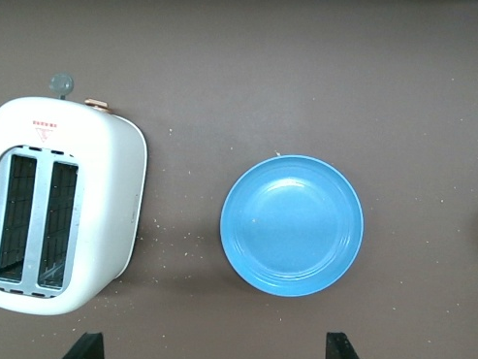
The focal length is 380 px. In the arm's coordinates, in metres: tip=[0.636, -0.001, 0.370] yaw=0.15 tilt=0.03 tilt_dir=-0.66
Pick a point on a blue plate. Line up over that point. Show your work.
Blue plate: at (291, 228)
Going straight down, the gripper lands at: (228, 215)
Gap right in the image ~ 0.090 m
Gap up in the image ~ -0.023 m
Image right, in the arm's axes = (cos(yaw), sin(yaw)) = (cos(0.15), sin(0.15)) = (0.989, 0.149)
Image up, in the arm's axes = (-sin(yaw), cos(yaw)) = (-0.149, 0.989)
Move = gap right * image right + gap up * image up = 0.090 * (0.989, 0.149) + (-0.023) * (-0.149, 0.989) = (0.092, -0.009) m
Target = tip + move = (0.636, -0.001) + (0.092, -0.009) = (0.728, -0.010) m
Distance to move = sqrt(0.092**2 + (-0.009)**2) = 0.092 m
Lined up before moving (within 0.02 m)? 0.092 >= 0.02, so no
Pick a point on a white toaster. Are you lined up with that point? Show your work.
White toaster: at (54, 208)
Going straight down, the gripper lands at: (228, 215)
Gap right in the image ~ -0.175 m
Gap up in the image ~ 0.033 m
Image right, in the arm's axes = (cos(yaw), sin(yaw)) = (cos(0.15), sin(0.15)) = (0.989, 0.149)
Image up, in the arm's axes = (-sin(yaw), cos(yaw)) = (-0.149, 0.989)
Move = gap right * image right + gap up * image up = -0.175 * (0.989, 0.149) + 0.033 * (-0.149, 0.989) = (-0.178, 0.007) m
Target = tip + move = (0.636, -0.001) + (-0.178, 0.007) = (0.458, 0.006) m
Distance to move = sqrt((-0.178)**2 + 0.007**2) = 0.178 m
Lined up (within 0.02 m)? 0.178 >= 0.02, so no
